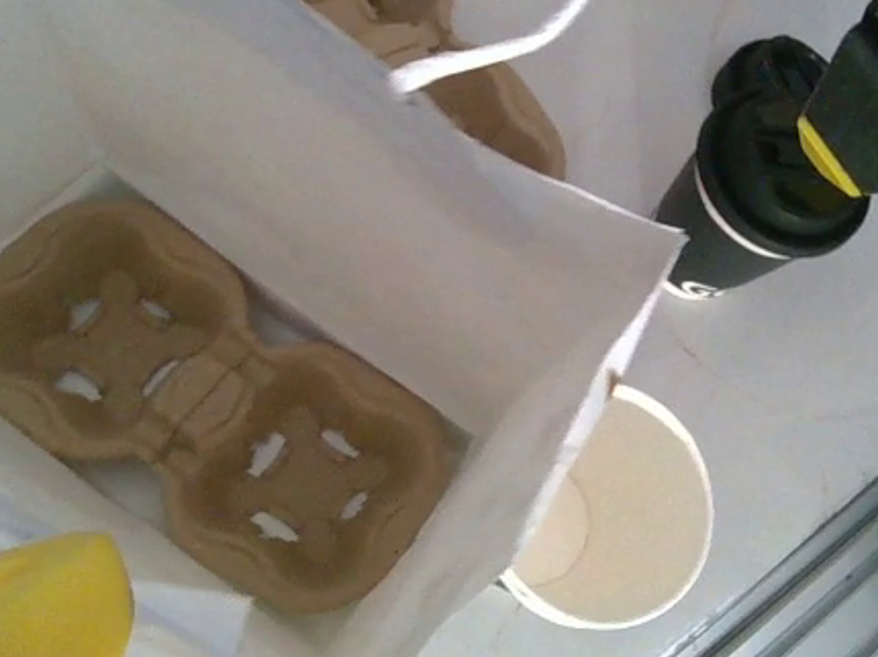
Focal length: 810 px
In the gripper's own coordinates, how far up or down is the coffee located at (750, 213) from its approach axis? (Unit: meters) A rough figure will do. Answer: The up/down move of the end effector in its own frame that lines it up with the coffee located at (750, 213) is 0.06 m down.
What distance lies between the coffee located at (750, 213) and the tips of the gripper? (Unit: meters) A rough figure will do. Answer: I'd put it at 0.31 m.
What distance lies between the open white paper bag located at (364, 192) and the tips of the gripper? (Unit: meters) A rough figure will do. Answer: I'd put it at 0.16 m.
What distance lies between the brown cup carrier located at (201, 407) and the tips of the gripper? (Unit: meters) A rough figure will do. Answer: I'd put it at 0.28 m.
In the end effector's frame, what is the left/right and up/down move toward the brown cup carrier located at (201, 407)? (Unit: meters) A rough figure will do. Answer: Move 0.13 m to the left and 0.13 m down.
